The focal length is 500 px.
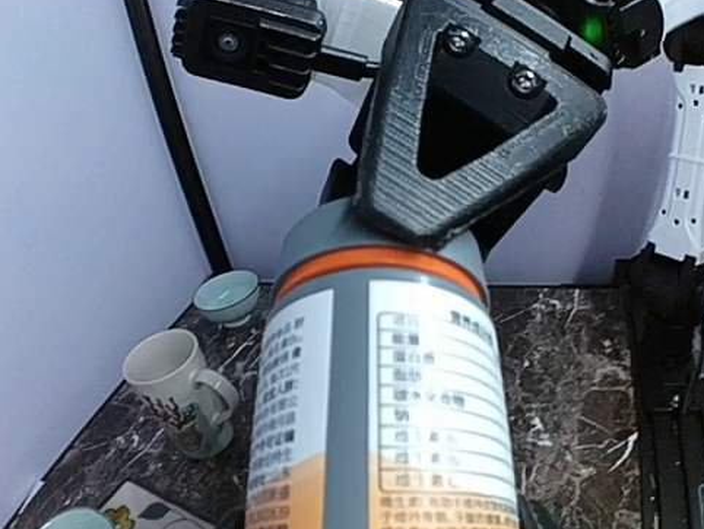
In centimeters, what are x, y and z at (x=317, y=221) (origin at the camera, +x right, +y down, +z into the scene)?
(-0.7, -0.9, 10.7)

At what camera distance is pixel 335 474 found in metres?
0.070

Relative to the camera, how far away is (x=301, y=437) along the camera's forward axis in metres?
0.076

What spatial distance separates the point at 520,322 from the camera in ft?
2.113

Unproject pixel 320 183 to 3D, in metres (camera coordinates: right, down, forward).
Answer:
(-0.052, -0.133, 0.820)

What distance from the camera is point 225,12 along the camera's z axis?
0.498 feet

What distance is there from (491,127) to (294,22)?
7.5 centimetres

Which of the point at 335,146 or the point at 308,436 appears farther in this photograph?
the point at 335,146

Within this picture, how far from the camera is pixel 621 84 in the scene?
58.0cm

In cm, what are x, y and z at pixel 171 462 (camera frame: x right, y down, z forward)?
(-22.1, 24.0, 55.3)

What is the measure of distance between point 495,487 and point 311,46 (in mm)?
143

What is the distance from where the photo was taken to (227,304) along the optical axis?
781mm

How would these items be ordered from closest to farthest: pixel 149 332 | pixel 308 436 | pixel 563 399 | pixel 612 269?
pixel 308 436
pixel 563 399
pixel 612 269
pixel 149 332

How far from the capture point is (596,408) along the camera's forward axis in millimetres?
490

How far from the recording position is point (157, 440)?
59.0cm

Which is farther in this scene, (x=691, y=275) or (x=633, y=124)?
(x=633, y=124)

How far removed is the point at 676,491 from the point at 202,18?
0.516 metres

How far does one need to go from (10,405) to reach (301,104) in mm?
616

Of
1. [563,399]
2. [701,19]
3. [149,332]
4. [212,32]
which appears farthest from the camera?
[149,332]

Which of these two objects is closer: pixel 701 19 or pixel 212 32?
pixel 212 32

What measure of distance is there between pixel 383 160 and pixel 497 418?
5.5 centimetres

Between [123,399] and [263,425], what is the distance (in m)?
0.693

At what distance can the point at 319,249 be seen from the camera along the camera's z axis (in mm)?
100
